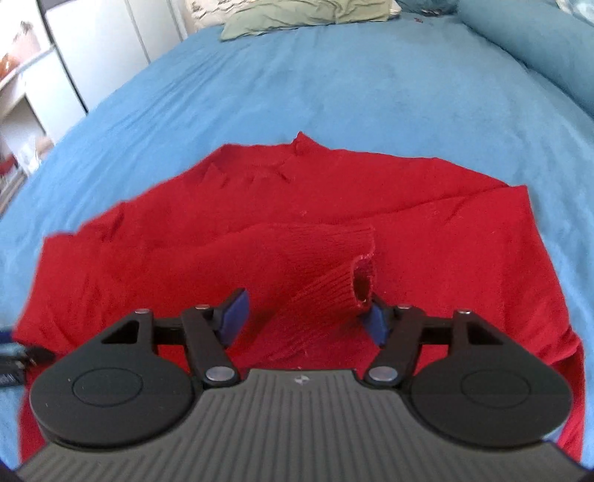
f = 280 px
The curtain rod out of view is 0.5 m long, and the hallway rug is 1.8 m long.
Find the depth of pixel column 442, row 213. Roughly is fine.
Approx. 7 inches
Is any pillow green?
Yes, a pale green one.
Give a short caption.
A black two-fingered gripper holds part of a red garment laid out on blue bedding.
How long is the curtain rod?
The curtain rod is 0.5 m long.
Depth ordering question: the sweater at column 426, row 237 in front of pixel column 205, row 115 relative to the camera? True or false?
True
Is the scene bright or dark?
The scene is bright and evenly lit.
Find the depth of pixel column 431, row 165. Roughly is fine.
Approx. 9 inches
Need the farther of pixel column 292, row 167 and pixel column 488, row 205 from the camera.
Pixel column 292, row 167
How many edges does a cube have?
A cube has 12 edges.
